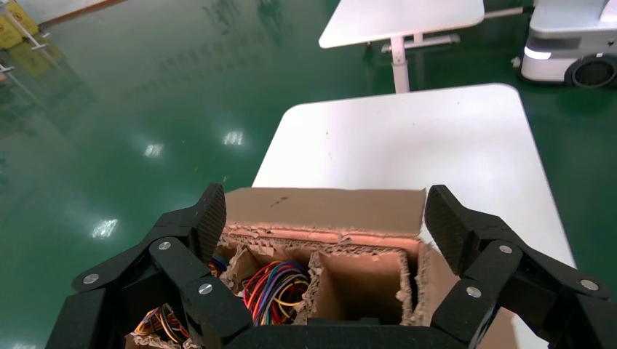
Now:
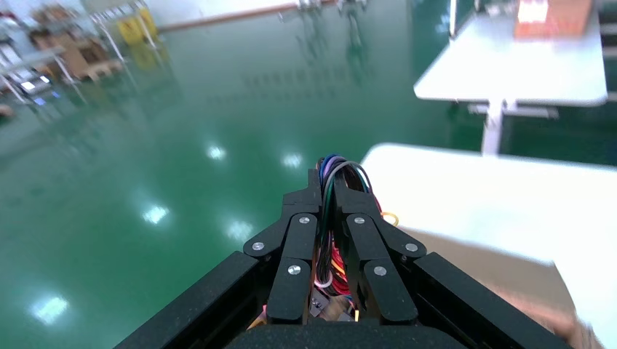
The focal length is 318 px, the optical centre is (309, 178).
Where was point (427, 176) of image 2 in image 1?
[339, 128]
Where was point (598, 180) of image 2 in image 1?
[484, 98]
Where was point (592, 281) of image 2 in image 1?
[483, 190]
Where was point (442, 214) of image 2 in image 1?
[357, 162]
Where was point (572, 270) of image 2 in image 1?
[468, 184]
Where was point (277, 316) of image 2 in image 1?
on the gripper
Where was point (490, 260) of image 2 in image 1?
[362, 203]
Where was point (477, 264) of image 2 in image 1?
[349, 210]
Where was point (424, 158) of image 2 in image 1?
[335, 111]
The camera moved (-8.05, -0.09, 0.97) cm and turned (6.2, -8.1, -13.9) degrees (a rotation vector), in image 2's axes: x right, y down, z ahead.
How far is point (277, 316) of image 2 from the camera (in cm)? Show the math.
Match in image 1: it moves with the camera, so can't triangulate
Depth by eye ≈ 7.8 cm
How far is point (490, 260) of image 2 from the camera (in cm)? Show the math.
Match in image 1: (362, 203)
Lens distortion: small
Without the rotation = (362, 203) rotated by (-6.2, 8.1, 13.9) degrees = (398, 258)
Disparity in x = 398 − 490 = -92 px
Pixels from centre = 398 − 309 = 89 px
Depth = (focal length × move right − pixels from centre × move ahead) ÷ disparity = (318 × (-8.05) − 89 × 0.97) ÷ (-92) = (-2559.9 − 86.33) ÷ (-92) = -2646.23 ÷ (-92) = 28.8 cm
